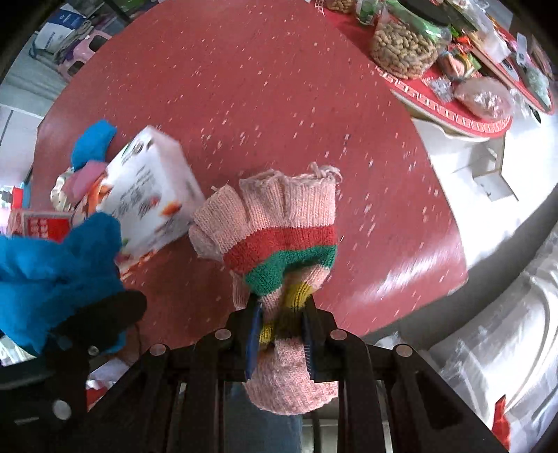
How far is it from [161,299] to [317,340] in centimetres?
20.1

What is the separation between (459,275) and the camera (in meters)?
0.17

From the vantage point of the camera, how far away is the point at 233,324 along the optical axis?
0.09 metres

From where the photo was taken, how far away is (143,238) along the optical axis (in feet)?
0.49

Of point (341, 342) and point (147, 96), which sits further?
point (147, 96)

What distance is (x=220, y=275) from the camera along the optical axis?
199 millimetres

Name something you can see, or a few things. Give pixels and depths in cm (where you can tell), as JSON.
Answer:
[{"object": "blue cloth", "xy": [52, 275]}, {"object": "pink knitted glove", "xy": [276, 223], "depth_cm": 10.6}]

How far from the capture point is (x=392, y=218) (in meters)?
0.18

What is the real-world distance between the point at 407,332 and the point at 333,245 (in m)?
0.75

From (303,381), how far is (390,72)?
565 mm

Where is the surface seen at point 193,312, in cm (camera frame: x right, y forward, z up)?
(-9.3, 20.4, -7.9)

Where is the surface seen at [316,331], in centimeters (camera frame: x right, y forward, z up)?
(1.4, 8.0, -3.8)

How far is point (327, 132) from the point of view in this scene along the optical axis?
184 millimetres

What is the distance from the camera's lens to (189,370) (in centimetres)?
6.0

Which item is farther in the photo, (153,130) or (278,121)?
(278,121)

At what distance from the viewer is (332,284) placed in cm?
19.0

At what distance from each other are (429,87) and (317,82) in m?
0.41

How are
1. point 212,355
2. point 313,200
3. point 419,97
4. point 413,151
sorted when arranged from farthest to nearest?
point 419,97
point 413,151
point 313,200
point 212,355
